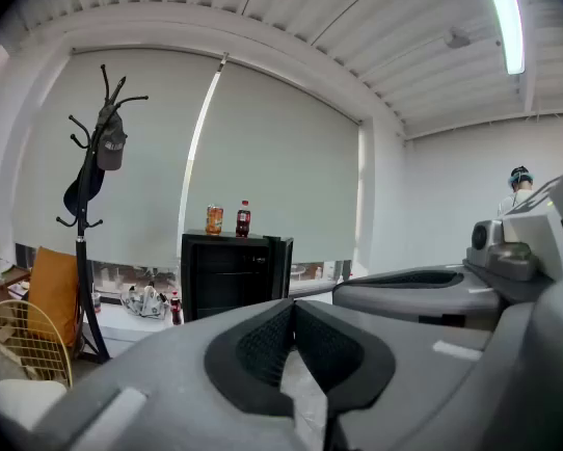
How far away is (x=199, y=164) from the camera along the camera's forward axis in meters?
1.037

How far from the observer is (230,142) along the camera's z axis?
111.5cm

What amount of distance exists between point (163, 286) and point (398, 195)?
3045mm

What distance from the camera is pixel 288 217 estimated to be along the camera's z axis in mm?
1382

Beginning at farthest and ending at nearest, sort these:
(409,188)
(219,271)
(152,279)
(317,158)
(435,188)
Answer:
(409,188)
(435,188)
(317,158)
(152,279)
(219,271)

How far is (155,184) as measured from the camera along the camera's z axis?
910 mm

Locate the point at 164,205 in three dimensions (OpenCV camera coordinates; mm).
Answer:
(-804, -136, 952)

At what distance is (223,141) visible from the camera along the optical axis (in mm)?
1093

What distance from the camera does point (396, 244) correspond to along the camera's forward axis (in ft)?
6.551

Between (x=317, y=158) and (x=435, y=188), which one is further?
(x=435, y=188)

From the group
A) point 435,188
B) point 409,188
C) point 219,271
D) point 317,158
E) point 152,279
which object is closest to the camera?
point 219,271

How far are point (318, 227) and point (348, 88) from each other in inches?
64.81

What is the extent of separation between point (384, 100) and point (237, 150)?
2174 mm

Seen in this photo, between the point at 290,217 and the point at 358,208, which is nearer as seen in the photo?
the point at 290,217

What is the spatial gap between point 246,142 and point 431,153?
272.6 cm

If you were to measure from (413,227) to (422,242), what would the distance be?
0.914ft

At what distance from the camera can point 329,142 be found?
1.557m

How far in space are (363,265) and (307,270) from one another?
71.9cm

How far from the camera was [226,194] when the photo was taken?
1.141m

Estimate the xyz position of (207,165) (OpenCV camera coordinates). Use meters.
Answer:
(-0.546, -0.433, 1.059)

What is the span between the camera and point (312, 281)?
80.35 inches

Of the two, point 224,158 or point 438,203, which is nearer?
point 224,158

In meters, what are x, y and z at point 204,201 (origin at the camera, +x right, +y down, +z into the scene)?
(-0.557, -0.174, 1.072)
